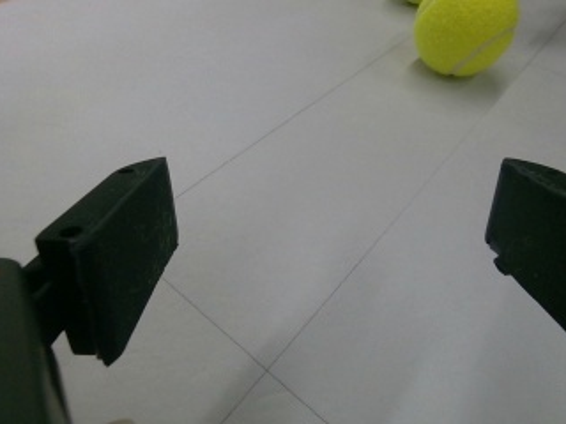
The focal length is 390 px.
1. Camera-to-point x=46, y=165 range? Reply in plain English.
The depth is 20.5 cm.
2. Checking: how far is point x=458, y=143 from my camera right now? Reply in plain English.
About 22.1 cm.
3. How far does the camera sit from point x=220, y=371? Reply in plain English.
Around 13.4 cm.
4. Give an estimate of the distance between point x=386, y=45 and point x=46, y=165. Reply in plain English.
About 25.5 cm apart.
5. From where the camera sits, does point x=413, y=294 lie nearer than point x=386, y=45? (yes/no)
Yes
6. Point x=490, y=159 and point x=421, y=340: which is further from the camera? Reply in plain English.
The farther one is point x=490, y=159.
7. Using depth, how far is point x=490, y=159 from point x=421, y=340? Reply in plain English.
The distance is about 12.5 cm.
